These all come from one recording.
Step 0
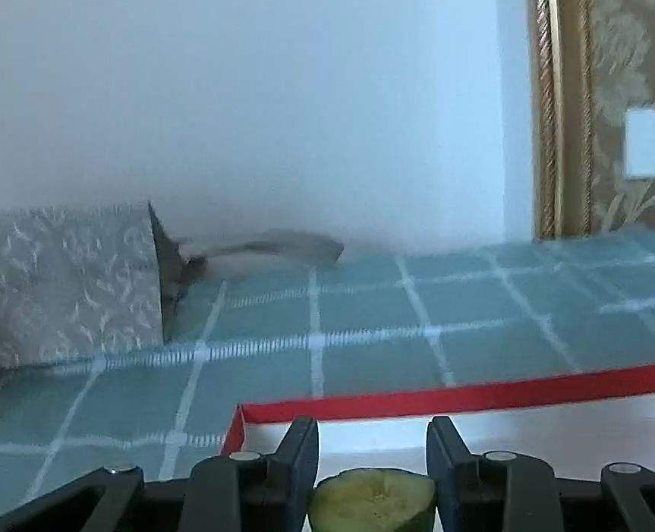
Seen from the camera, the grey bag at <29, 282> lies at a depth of 431 millimetres.
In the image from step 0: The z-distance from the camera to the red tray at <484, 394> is 302 millimetres.
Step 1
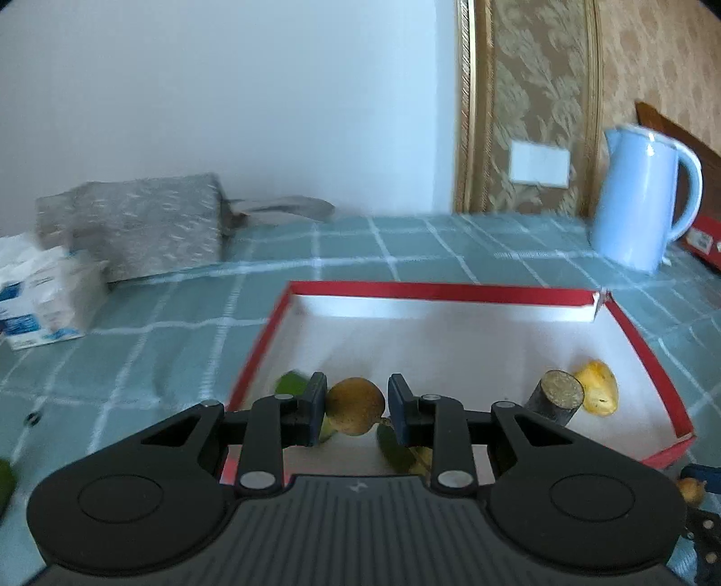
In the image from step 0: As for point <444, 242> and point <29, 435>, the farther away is point <444, 242>.
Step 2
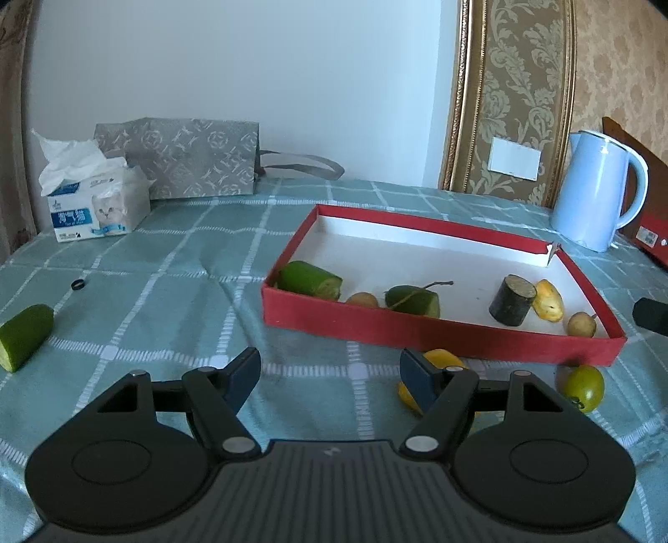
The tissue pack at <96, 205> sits 304 millimetres from the camera.
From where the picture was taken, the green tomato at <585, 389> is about 152 millimetres away.
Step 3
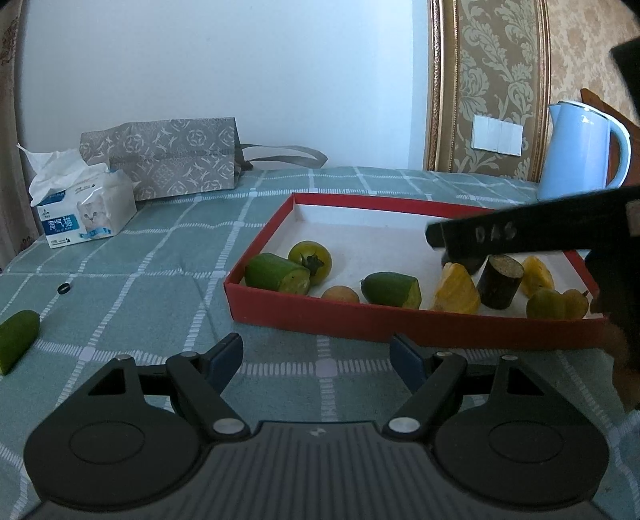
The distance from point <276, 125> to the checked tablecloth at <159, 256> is 527 millimetres.
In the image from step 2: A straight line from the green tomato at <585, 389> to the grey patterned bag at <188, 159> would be 551 millimetres long.
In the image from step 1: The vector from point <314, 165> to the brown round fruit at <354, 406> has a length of 621 millimetres.
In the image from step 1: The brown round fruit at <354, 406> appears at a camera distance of 132 millimetres.
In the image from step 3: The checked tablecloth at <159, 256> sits 288 millimetres from the camera.
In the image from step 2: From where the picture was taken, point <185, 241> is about 334 millimetres away.
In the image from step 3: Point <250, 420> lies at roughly 143 millimetres from the camera.
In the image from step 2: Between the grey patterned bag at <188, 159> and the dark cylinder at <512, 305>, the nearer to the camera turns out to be the dark cylinder.
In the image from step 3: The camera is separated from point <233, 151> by 443 millimetres.
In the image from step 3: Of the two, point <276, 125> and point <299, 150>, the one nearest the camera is point <299, 150>.
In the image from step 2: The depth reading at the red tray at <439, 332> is 201 millimetres.
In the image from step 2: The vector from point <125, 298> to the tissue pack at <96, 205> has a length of 172 millimetres.
